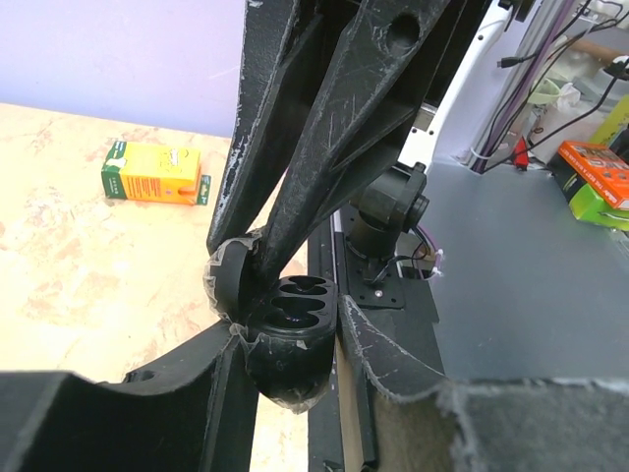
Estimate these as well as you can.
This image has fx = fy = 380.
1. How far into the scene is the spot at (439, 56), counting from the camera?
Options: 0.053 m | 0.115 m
0.115 m
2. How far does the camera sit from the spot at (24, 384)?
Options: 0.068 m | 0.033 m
0.033 m
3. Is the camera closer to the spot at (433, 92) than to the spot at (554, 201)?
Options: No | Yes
Yes
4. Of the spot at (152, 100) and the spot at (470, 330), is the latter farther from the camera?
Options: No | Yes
No
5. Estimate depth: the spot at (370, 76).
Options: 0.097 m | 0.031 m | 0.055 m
0.097 m
